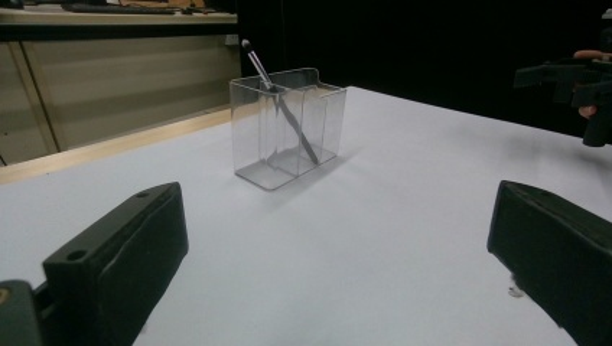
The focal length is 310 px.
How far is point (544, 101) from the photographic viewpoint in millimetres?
1029

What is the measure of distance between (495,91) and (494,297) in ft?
3.63

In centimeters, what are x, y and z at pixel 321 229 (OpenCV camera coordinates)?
(1.3, 4.9, 27.4)

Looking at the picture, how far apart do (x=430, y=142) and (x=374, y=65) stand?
100.1 cm

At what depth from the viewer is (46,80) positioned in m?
1.19

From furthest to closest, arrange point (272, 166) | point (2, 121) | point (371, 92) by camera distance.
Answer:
point (2, 121) > point (371, 92) > point (272, 166)

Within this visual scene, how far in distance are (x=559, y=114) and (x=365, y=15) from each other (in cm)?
80.5

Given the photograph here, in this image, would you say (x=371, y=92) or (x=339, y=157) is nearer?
(x=339, y=157)

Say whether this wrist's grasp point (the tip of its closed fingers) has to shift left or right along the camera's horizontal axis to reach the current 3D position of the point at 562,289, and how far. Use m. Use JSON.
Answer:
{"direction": "right", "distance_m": 0.043}

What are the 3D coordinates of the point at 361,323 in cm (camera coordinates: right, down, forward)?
(3.5, 9.5, 19.7)

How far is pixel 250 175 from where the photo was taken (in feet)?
1.07

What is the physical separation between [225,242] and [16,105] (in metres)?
1.36

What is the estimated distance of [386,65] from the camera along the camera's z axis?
134.0cm

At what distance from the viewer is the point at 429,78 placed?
49.00 inches

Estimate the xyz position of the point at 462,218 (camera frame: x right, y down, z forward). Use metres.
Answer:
(0.153, 0.044, 0.306)

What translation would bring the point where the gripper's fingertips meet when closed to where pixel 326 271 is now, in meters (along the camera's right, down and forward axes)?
(0.006, 0.066, 0.119)

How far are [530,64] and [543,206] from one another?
1.22 m

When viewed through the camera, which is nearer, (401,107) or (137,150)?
(137,150)

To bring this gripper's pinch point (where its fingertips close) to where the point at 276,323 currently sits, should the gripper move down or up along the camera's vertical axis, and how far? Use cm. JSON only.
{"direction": "down", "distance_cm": 8.5}

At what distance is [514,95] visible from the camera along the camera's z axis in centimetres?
107.3

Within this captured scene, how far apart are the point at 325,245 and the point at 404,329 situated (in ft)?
0.28

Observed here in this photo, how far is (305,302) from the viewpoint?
208 millimetres

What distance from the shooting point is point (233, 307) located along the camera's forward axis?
0.20m

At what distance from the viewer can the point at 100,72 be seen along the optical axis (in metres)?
1.32

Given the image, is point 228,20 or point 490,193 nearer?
point 490,193

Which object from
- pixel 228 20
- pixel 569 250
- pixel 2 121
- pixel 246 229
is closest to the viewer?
pixel 569 250

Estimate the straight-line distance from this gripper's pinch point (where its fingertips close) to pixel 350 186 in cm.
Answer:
23.0
